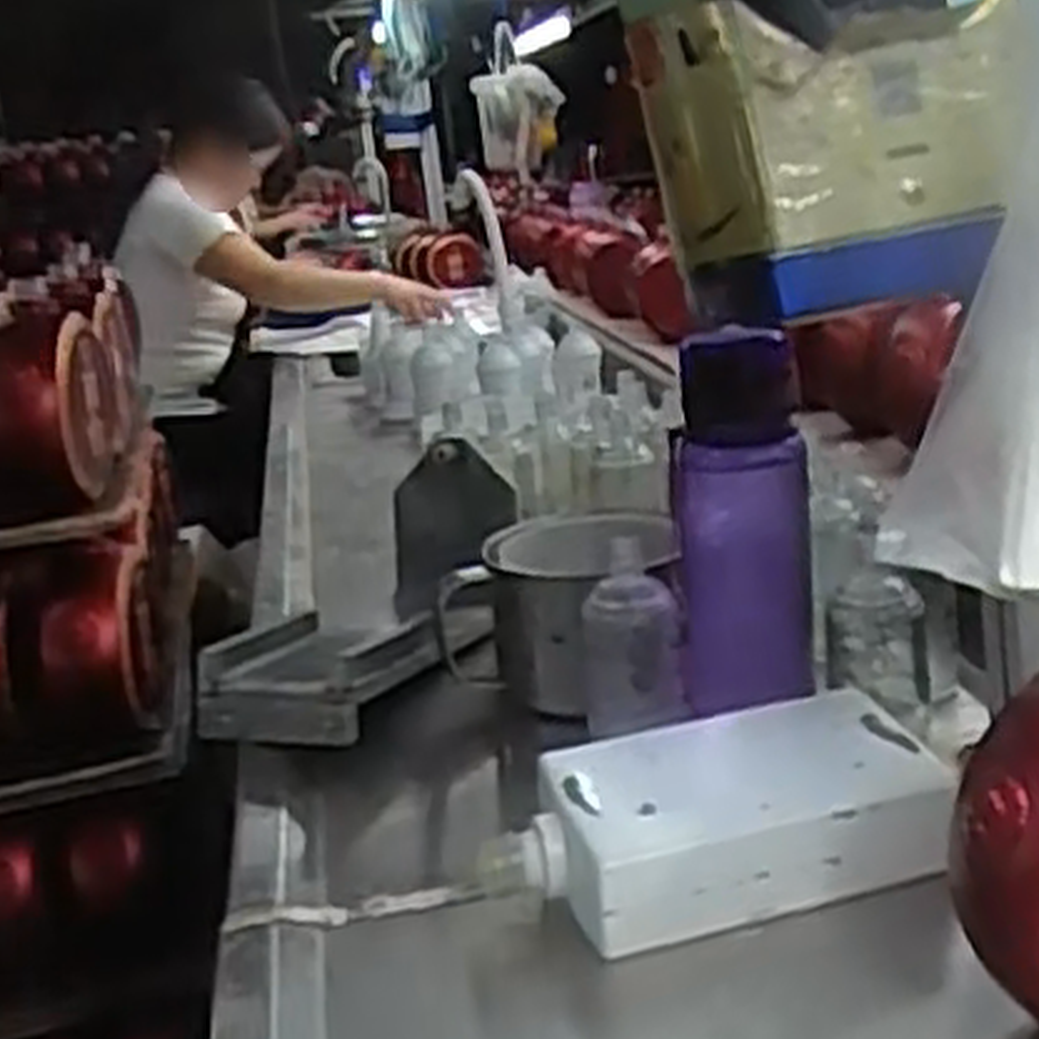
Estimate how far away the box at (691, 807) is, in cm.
67.5
